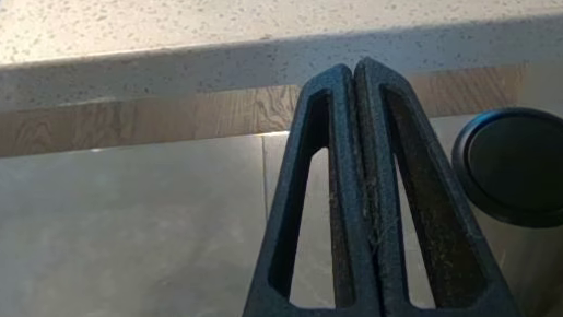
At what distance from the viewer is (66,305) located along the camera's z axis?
46.58 inches

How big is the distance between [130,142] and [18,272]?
0.313 m

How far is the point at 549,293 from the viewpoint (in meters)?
1.048

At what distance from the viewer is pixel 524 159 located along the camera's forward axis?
94.6 cm

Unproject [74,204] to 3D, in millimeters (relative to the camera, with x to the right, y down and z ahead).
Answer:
(-374, 84, 1297)

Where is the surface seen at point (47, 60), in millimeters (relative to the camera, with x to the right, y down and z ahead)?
(-127, -54, 385)

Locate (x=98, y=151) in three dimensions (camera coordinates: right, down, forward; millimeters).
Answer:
(-349, -14, 1364)

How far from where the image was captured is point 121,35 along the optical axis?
0.391m

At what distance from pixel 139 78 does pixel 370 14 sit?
0.135 metres

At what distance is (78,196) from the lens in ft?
4.297

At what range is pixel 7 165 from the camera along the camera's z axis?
1.361m

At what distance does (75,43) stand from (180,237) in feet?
2.875

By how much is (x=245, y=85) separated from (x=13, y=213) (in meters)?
1.013

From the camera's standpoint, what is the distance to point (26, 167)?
135.5 centimetres

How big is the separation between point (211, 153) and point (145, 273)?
26.3cm

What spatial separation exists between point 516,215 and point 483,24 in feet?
1.867

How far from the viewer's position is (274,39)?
38.2 cm

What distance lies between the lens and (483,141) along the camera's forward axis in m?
0.969
